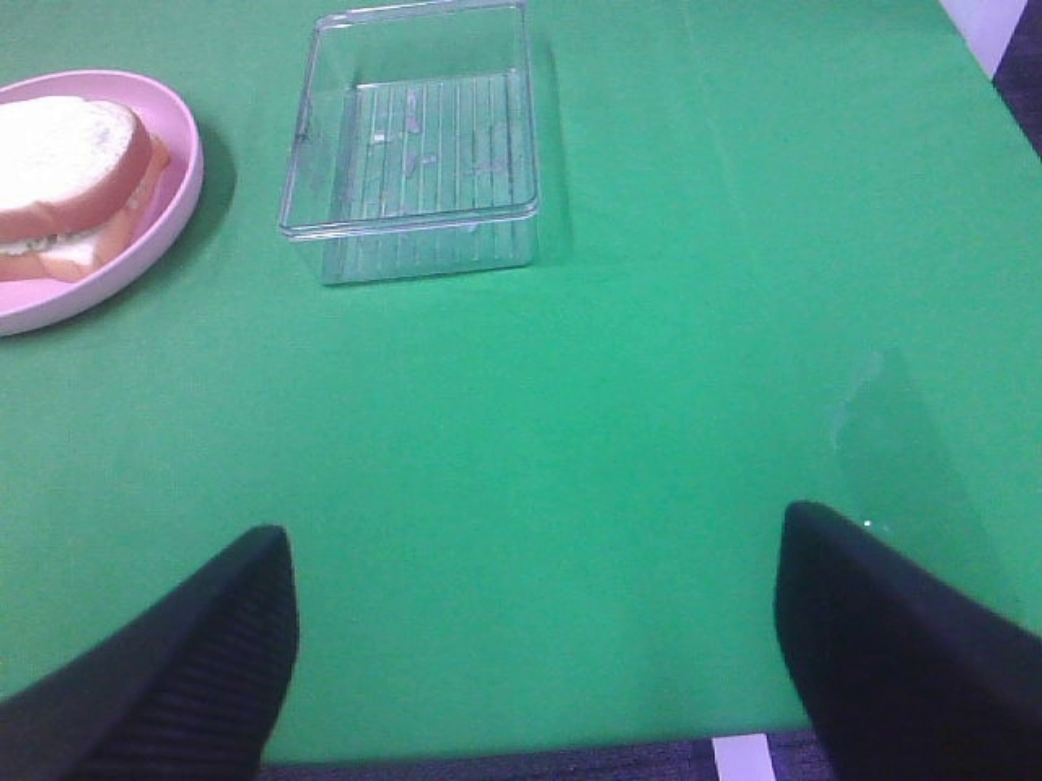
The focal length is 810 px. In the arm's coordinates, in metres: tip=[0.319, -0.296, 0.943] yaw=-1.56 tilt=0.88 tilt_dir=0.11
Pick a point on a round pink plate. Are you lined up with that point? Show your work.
Round pink plate: pixel (41, 301)
Spot straight below the gripper: (567, 719)
Gap right in the image ≈ -0.246 m
Gap up in the image ≈ 0.187 m
Image right, in the arm's axes = (cos(yaw), sin(yaw)) = (cos(-1.56), sin(-1.56)) = (0.011, -1.000)
Image up, in the arm's axes = (-sin(yaw), cos(yaw)) = (1.000, 0.011)
Move = gap right × image right + gap up × image up = -0.246 × (0.011, -1.000) + 0.187 × (1.000, 0.011) = (0.184, 0.248) m
Goal = tip + move = (0.319, -0.296) + (0.184, 0.248) = (0.503, -0.048) m
Length of the move = √(0.184² + 0.248²) = 0.309 m
Lined up (within 0.02 m)? 0.309 ≥ 0.02, so no
